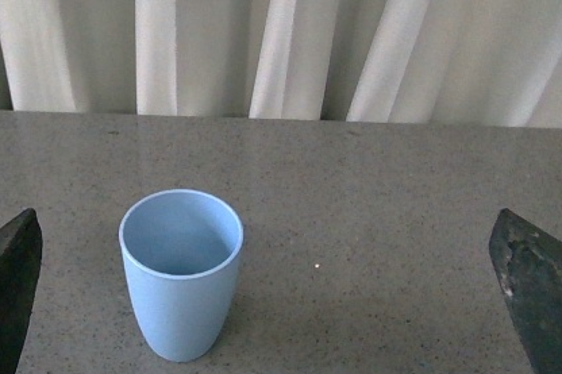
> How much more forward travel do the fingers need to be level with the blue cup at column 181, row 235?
~0.219 meters.
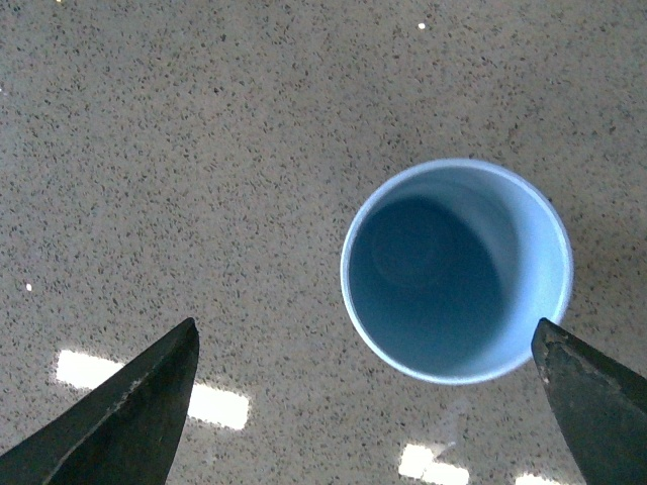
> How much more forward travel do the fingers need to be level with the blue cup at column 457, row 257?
~0.124 meters.
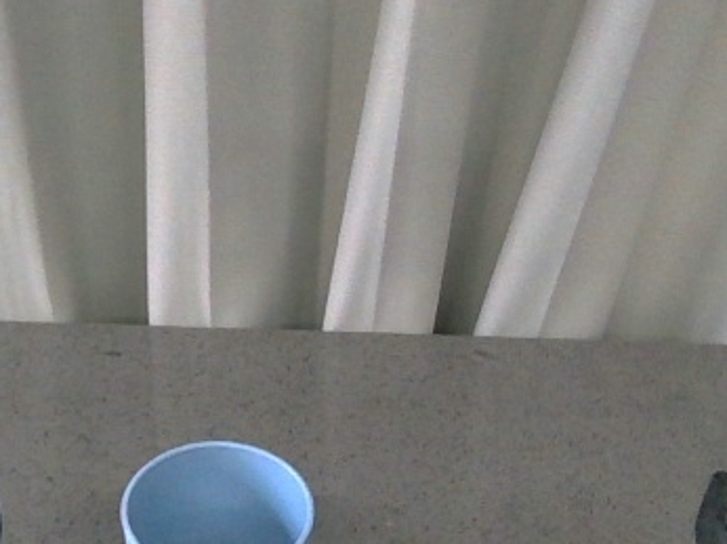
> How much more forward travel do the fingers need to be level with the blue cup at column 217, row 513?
~0.219 meters.
